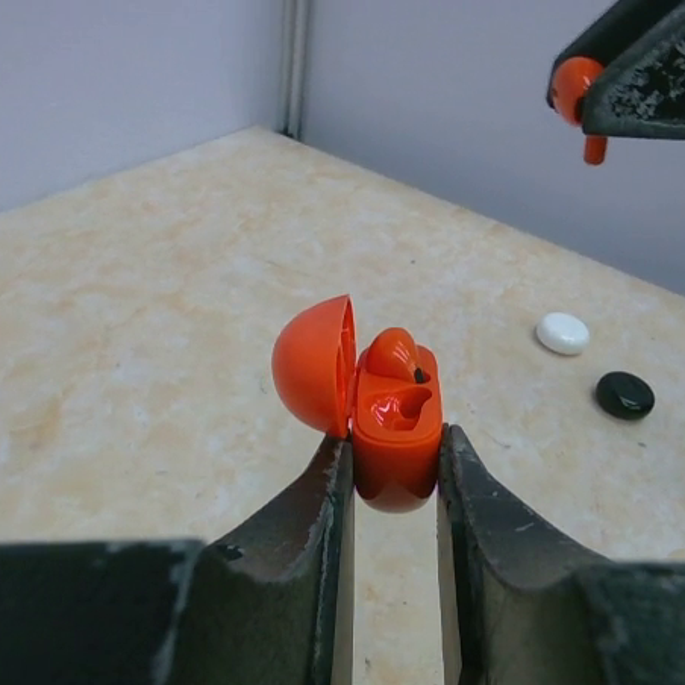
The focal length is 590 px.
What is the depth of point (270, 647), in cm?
5.2
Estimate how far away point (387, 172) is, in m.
0.864
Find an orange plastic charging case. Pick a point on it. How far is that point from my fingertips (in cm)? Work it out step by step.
Where the fingertips would meet: at (401, 441), depth ≈ 14.9 cm
Orange plastic charging case: at (381, 397), depth ≈ 13.6 cm
Ahead = object depth − fingertip depth = 13.6 − 14.9 = -1.3 cm
Right of the fingertips ≈ -0.5 cm
Down from the fingertips ≈ -1.2 cm
Distance = √(ahead² + right² + down²) = √((-1.3)² + (-0.5)² + (-1.2)²) = 1.8 cm
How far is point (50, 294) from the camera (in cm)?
48.7
